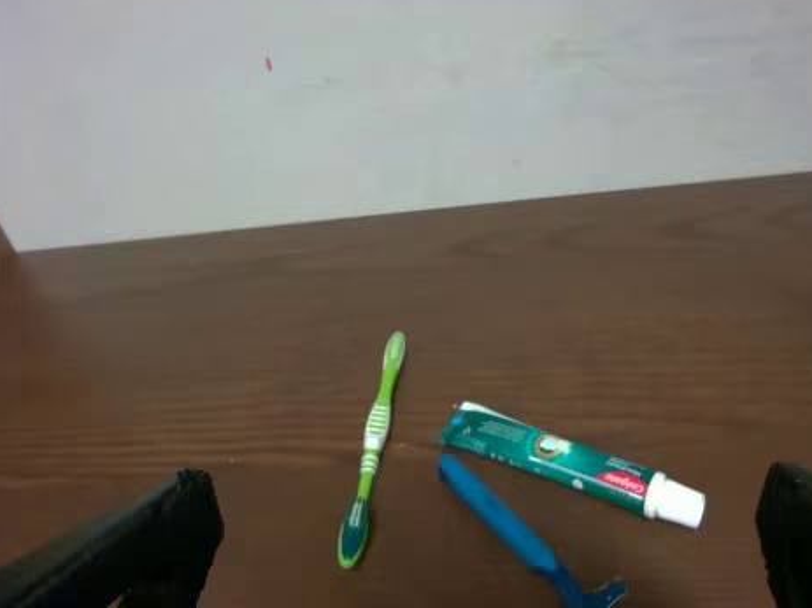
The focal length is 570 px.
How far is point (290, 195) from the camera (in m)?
0.60
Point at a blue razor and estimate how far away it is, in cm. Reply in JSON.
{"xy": [472, 491], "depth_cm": 28.1}
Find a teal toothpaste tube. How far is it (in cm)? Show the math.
Location: (483, 431)
Edge pixels: (451, 420), (703, 512)
Size in pixels = √((703 − 451)² + (512 − 420)²) = 268 px
Physical size ≈ 14.0 cm
Distance = focal length × physical size / size in pixels = 570 × 14.0 / 268 = 29.8 cm
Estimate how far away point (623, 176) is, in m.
0.59
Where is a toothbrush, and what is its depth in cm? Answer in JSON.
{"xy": [355, 526], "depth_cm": 27.4}
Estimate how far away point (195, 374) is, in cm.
41.1
